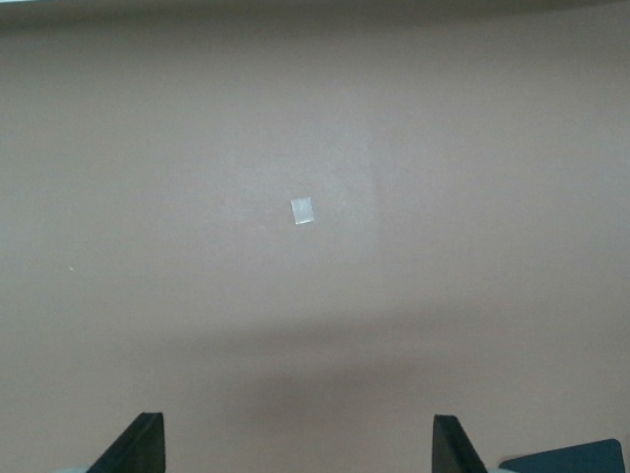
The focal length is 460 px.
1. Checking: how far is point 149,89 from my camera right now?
I'd say 22.3 in.
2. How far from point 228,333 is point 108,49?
Somewhere around 14.9 in.
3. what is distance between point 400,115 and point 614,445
Approximately 19.8 in.
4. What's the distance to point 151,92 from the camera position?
It's roughly 22.3 in from the lens.
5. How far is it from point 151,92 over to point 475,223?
approx 17.0 in
